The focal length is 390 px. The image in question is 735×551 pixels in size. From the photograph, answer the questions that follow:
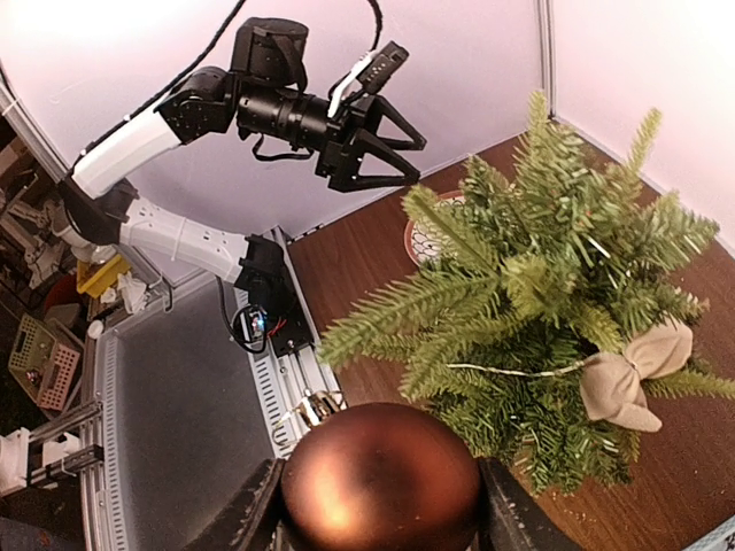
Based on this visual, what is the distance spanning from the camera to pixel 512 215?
223mm

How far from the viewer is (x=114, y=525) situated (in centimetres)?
48.3

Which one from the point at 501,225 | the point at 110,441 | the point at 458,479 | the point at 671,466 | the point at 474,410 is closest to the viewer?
the point at 458,479

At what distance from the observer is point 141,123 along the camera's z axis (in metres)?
0.36

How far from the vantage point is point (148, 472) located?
0.54 m

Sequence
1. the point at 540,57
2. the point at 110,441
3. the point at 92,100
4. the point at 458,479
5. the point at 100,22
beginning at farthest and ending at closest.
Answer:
the point at 540,57
the point at 110,441
the point at 92,100
the point at 100,22
the point at 458,479

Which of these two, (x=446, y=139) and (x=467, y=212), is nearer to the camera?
(x=467, y=212)

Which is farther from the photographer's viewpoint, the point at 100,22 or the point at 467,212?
the point at 100,22

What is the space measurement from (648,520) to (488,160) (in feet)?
2.38

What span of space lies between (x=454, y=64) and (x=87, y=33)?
0.68 metres

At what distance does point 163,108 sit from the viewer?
0.34m

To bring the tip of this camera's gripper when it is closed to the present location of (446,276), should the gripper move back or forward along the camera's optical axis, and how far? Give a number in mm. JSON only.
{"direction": "forward", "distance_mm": 104}

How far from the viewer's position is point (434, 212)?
0.17m

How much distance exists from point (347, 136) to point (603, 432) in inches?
13.31

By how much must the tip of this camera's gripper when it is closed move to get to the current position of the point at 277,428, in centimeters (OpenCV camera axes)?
(-14.6, 18.0, 45.1)

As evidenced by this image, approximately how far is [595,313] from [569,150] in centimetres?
8.5

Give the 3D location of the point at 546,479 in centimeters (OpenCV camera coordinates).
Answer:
(11.9, 14.2, 22.4)

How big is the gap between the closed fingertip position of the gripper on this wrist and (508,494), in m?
0.04

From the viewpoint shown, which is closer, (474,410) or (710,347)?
(474,410)

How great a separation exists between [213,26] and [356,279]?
503 millimetres

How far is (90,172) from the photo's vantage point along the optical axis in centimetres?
39.4

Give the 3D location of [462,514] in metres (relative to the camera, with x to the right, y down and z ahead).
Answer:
(0.020, 0.054, 0.074)

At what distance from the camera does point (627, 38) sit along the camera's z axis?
0.53 m

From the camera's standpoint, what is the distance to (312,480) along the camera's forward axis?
7.5 centimetres

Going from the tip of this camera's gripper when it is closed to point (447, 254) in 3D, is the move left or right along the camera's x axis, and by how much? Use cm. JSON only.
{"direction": "right", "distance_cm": 3.6}

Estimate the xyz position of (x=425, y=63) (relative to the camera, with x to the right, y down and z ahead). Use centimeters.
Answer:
(10.3, -41.1, 68.7)

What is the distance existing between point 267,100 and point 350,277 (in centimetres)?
38.5
